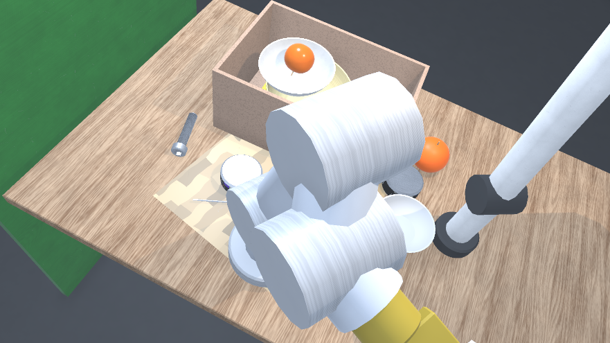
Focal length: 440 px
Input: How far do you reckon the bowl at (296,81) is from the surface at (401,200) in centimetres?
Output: 33.6
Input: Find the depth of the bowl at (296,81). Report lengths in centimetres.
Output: 94.9
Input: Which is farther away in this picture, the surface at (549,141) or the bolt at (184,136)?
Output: bolt at (184,136)
